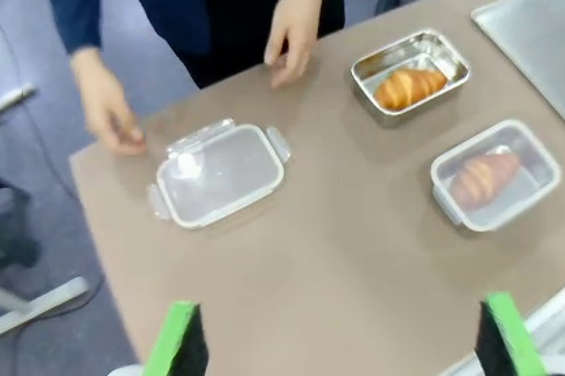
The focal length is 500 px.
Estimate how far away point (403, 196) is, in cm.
76.0
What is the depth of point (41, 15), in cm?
209.5
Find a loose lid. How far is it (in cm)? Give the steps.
Pixel: (217, 173)
Opposite edges: (152, 203), (283, 138)
Span in pixels = √((283 - 152)² + (203 - 138)²) = 146 px
Actual span ≈ 23.3 cm
Distance = focal length · actual span / span in pixels = 500 · 23.3 / 146 = 79.8 cm
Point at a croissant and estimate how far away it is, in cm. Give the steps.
Pixel: (408, 86)
Opposite edges: (401, 69), (417, 101)
Span in pixels = √((417 - 401)² + (101 - 69)²) = 36 px
Actual span ≈ 6.1 cm
Distance = focal length · actual span / span in pixels = 500 · 6.1 / 36 = 84.7 cm
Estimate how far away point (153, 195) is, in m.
0.741
